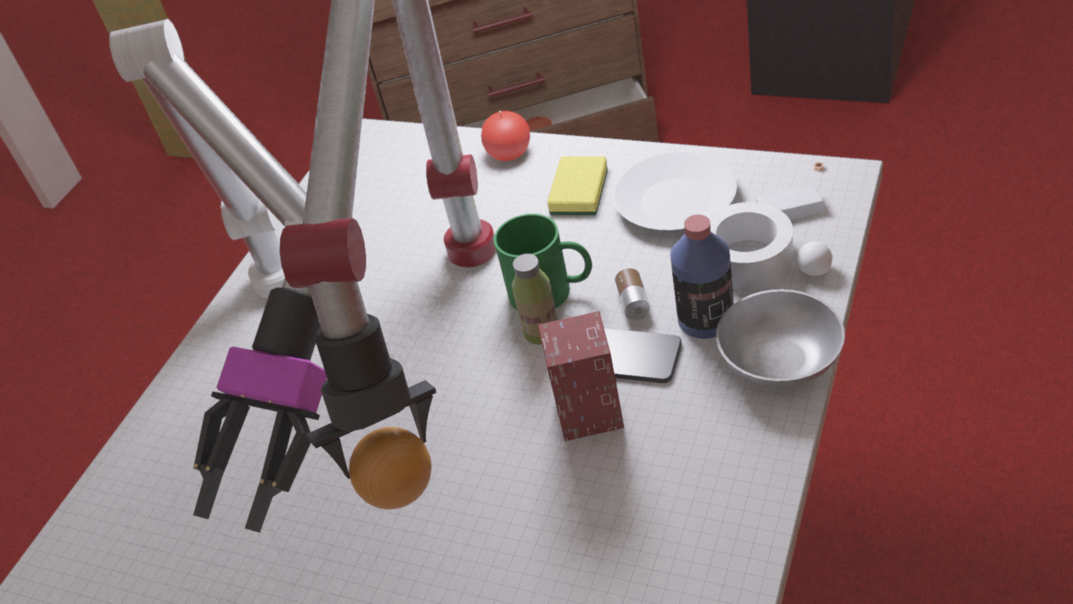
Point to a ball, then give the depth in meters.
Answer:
[815,258], 1.403 meters

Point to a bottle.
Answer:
(532, 297)

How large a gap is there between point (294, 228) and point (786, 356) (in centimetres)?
64.2

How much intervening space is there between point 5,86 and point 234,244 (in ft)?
2.272

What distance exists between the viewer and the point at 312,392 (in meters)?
1.162

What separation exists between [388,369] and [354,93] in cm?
25.0

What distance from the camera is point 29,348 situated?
8.626ft

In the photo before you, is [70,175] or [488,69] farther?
[70,175]

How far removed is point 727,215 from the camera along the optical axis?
4.819 ft

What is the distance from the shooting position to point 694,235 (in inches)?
51.21

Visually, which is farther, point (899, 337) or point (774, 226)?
point (899, 337)

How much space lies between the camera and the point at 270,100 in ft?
10.559

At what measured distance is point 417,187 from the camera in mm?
1700

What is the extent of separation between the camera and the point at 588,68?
8.684ft

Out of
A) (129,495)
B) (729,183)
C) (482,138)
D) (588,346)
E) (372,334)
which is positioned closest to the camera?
(372,334)

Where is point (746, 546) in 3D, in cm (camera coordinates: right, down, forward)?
(21.5, 24.9, 117.5)

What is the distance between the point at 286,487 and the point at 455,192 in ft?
1.594

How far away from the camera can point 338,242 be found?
0.930 meters

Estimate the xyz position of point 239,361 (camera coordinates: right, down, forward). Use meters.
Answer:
(-0.304, 0.061, 1.177)
